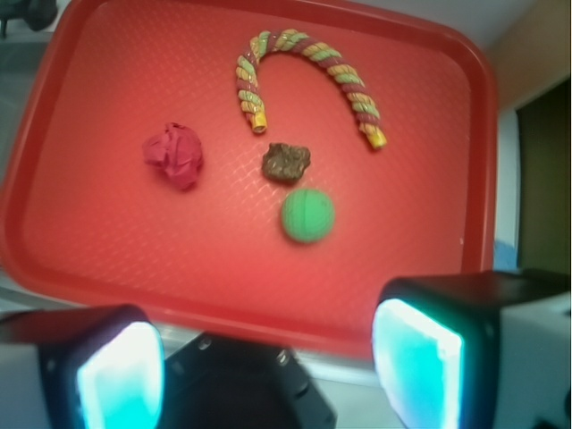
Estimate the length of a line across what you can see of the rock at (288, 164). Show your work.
Physical size ≈ 3.4 cm
Edge pixels: (263, 160), (307, 168)
Size in the image = sqrt((307 - 263)^2 + (168 - 160)^2) = 45 px
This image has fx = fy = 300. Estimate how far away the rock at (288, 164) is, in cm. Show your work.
Depth = focal length * physical size / size in the image = 300 * 3.4 / 45 = 22.7 cm
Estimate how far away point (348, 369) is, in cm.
23.2
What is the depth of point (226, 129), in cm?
24.7
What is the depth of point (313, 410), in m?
0.211
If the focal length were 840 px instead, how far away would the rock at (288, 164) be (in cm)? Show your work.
Depth = focal length * physical size / size in the image = 840 * 3.4 / 45 = 63.5 cm
